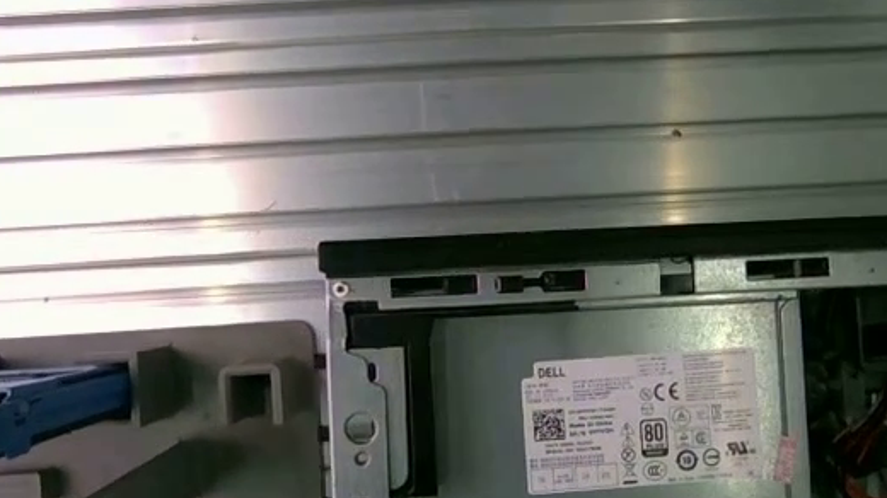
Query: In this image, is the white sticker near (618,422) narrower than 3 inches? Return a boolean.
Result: True
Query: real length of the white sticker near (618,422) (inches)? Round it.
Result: 3 inches
